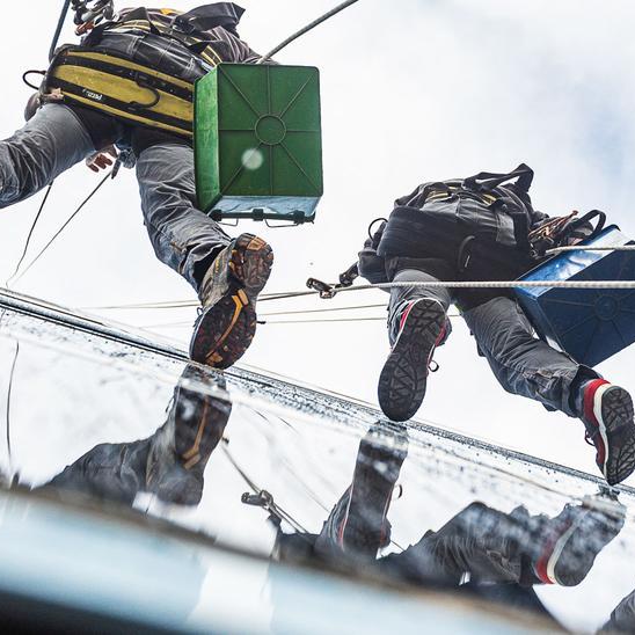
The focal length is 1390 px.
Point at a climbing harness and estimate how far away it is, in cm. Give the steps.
Position in the image: (119, 89)
Opposite edges: (48, 65), (190, 111)
Apparent size = sqrt((190 - 48)**2 + (111 - 65)**2) = 149 px
Actual size ~ 34.5 cm
Depth = focal length * actual size / apparent size = 1390 * 34.5 / 149 = 321.8 cm
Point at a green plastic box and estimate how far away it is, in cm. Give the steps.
Position in the image: (258, 143)
Opposite edges: (257, 64), (260, 220)
Apparent size = sqrt((260 - 257)**2 + (220 - 64)**2) = 156 px
Actual size ~ 34.2 cm
Depth = focal length * actual size / apparent size = 1390 * 34.2 / 156 = 304.7 cm
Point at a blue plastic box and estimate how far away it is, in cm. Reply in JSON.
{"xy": [593, 307], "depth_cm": 354.0}
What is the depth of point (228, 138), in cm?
299.8
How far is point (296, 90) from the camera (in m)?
3.071
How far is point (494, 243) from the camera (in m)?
3.592
